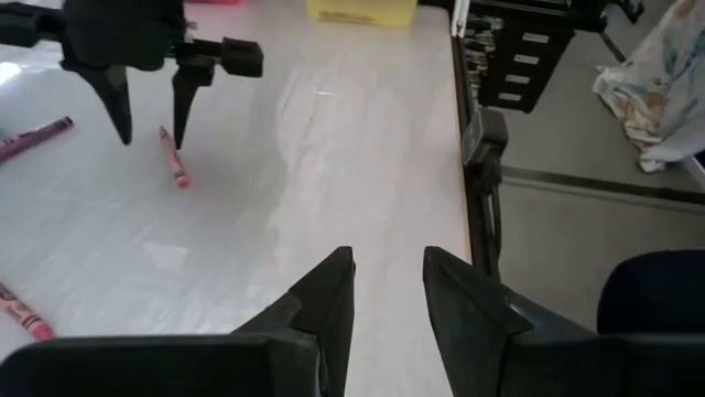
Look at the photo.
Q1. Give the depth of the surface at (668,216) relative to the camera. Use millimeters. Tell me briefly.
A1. 1703 millimetres or so.

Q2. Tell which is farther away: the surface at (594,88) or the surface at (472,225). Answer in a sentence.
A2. The surface at (594,88) is the farther one.

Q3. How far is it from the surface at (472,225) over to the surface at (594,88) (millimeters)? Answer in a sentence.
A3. They're about 2806 millimetres apart.

